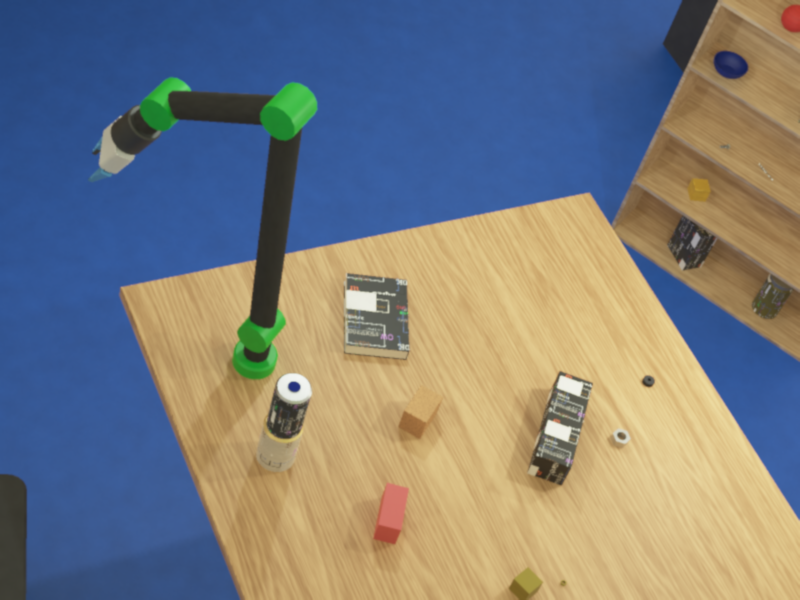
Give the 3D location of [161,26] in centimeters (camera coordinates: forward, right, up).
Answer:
(474.6, -75.7, 86.8)

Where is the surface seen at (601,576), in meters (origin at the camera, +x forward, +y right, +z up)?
(2.796, 0.377, -0.517)

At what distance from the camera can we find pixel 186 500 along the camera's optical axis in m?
3.701

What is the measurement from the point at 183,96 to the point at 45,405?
4.838 feet

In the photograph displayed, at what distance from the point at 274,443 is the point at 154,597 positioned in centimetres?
98.3

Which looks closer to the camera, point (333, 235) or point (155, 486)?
point (155, 486)

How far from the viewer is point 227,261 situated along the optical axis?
420.3cm

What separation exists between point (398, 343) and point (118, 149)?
0.696m

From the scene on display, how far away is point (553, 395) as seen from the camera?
2955 millimetres

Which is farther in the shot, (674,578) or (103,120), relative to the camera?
(103,120)

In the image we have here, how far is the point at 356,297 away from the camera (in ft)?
10.029

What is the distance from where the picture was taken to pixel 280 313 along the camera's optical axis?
284.6 centimetres

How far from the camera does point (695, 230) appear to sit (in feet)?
14.537

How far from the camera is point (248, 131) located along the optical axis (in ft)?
14.882

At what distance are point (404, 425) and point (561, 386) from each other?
0.329 m

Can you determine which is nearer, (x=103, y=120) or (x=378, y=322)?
(x=378, y=322)

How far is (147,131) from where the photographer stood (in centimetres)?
264.1
